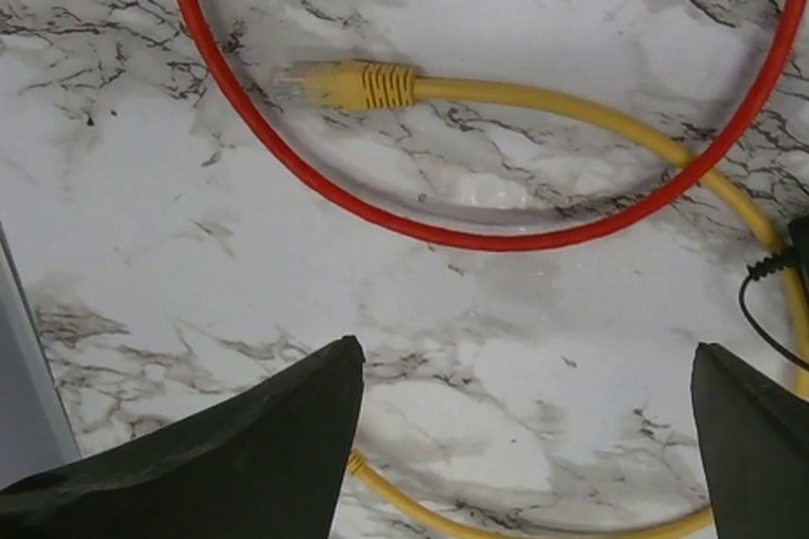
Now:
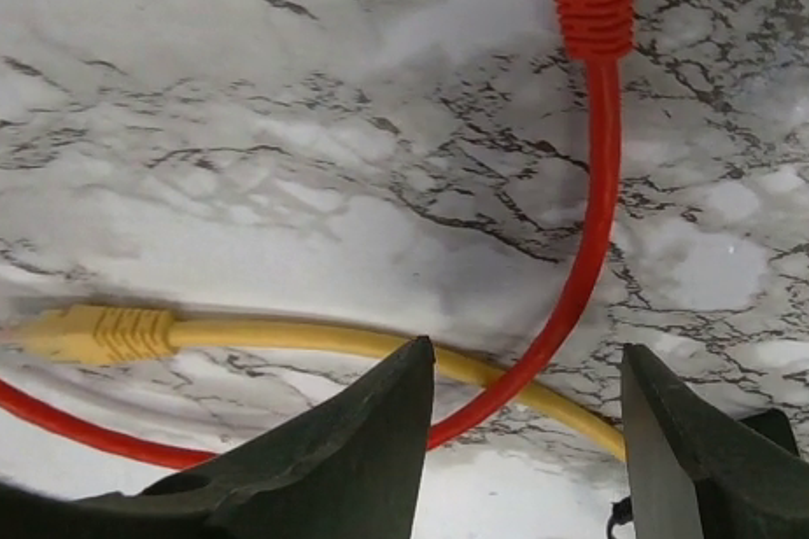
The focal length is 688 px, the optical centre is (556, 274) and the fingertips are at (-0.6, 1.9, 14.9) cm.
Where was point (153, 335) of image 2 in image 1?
[405, 80]
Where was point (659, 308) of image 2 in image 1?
[808, 77]
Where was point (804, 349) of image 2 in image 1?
out of view
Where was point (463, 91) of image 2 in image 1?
out of view
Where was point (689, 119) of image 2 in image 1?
out of view
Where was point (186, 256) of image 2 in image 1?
[443, 7]
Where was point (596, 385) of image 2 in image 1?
[745, 155]
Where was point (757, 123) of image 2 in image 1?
out of view
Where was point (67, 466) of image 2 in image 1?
[292, 204]
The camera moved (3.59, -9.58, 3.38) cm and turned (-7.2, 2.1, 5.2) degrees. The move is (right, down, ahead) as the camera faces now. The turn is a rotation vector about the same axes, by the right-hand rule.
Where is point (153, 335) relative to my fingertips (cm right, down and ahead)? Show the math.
Same point in image 1: (405, 80)
Lens distortion: small
Without the rotation = (405, 80) rotated by (7.2, -2.1, -5.2) degrees = (349, -3)
Parallax in y = -3 - 335 = -338 px
Pixels from centre = -3 - 274 = -277 px
Depth = (focal length * move down - pixels from centre * move ahead) / parallax = (688 * (-9.58) - (-277) * 3.38) / (-338) = (-6591.04 - (-936.26)) / (-338) = -5654.78 / (-338) = 16.7 cm
Right of the camera = (x - centre x) * depth / focal length = (153 - 556) * 16.7 / 688 = -9.8 cm
Down from the camera = (y - centre y) * depth / focal length = (335 - 274) * 16.7 / 688 = 1.5 cm
From the fingertips = (right, down, depth) - fingertips = (-9.8, 1.5, 16.7) - (-0.6, 1.9, 14.9) = (-9.2, -0.4, 1.8) cm
Between the fingers? no
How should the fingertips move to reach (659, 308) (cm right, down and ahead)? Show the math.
Same point in image 1: (808, 77)
Lens distortion: small
Without the rotation = (808, 77) rotated by (7.2, -2.1, -5.2) degrees = (768, -39)
Parallax in y = -39 - 308 = -347 px
Pixels from centre = -39 - 274 = -313 px
Depth = (focal length * move down - pixels from centre * move ahead) / parallax = (688 * (-9.58) - (-313) * 3.38) / (-347) = (-6591.04 - (-1057.94)) / (-347) = -5533.1 / (-347) = 15.9 cm
Right of the camera = (x - centre x) * depth / focal length = (659 - 556) * 15.9 / 688 = 2.4 cm
Down from the camera = (y - centre y) * depth / focal length = (308 - 274) * 15.9 / 688 = 0.8 cm
From the fingertips = (right, down, depth) - fingertips = (2.4, 0.8, 15.9) - (-0.6, 1.9, 14.9) = (3.0, -1.1, 1.0) cm
Between the fingers? maybe
